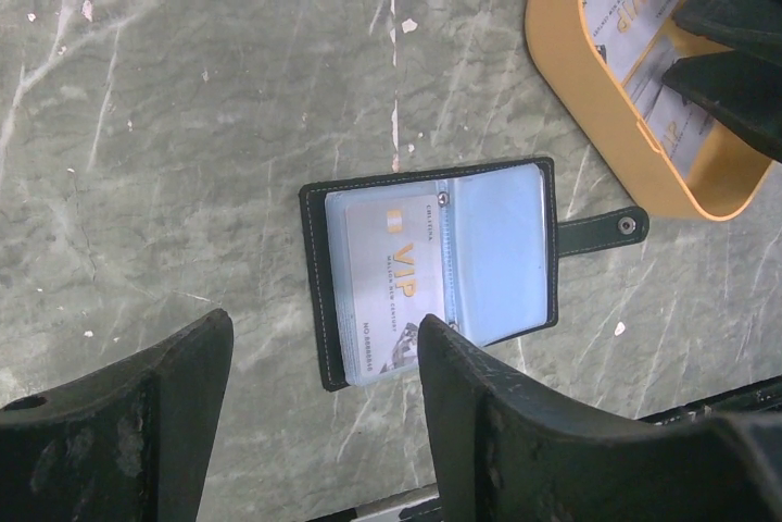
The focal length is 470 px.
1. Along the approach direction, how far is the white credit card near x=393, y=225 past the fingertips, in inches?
3.2 in.
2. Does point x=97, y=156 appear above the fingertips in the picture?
Yes.
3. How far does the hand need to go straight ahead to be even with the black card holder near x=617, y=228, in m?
0.113 m.
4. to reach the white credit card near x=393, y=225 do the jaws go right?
Yes.
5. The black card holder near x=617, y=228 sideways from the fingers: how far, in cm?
16.9 cm to the right.
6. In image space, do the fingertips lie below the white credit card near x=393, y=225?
Yes.
